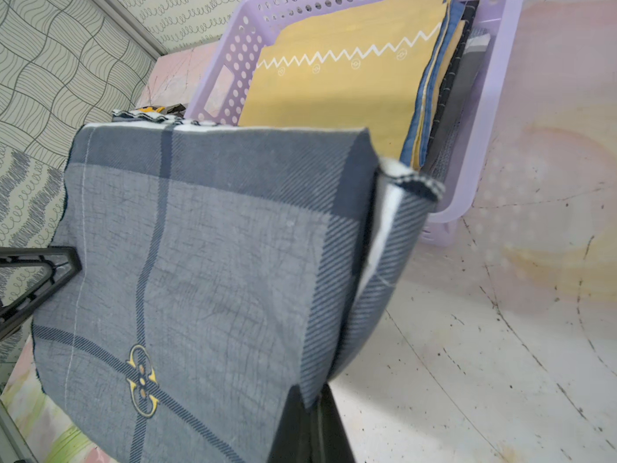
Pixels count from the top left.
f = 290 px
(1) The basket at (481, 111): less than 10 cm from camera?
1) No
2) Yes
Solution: 1
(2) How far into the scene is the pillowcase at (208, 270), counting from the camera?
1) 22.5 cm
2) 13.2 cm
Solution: 2
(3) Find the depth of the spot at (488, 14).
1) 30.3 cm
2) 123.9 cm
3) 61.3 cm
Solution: 1
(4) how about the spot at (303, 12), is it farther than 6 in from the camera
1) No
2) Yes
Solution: 2
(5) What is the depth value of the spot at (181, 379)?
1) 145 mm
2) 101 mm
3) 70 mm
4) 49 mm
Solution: 1
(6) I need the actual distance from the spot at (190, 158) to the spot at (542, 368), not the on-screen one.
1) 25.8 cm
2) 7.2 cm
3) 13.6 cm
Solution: 1
